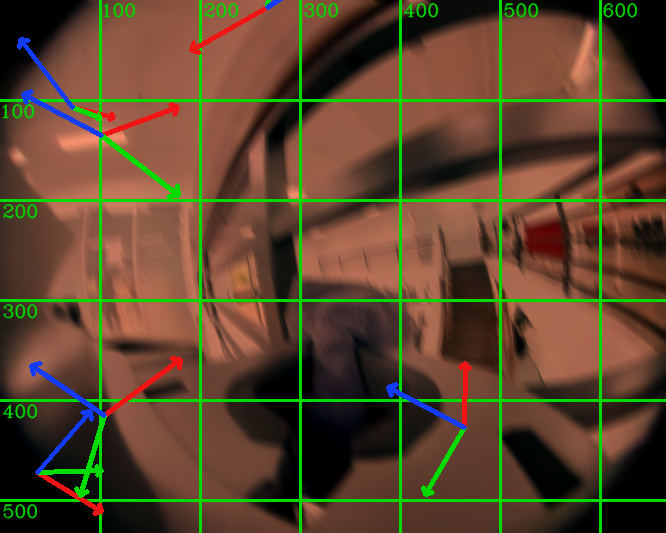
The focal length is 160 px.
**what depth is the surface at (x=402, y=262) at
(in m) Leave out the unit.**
6.60

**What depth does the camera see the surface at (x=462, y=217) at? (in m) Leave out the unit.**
5.83

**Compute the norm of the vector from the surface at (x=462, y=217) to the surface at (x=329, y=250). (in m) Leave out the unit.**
7.12

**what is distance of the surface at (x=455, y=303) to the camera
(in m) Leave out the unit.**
3.81

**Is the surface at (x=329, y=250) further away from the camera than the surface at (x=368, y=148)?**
yes

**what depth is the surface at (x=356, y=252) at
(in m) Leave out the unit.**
8.07

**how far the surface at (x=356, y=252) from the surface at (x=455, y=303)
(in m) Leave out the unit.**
5.15

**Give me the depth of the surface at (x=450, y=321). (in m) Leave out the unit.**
3.55

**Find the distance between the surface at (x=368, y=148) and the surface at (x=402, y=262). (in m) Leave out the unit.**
4.71

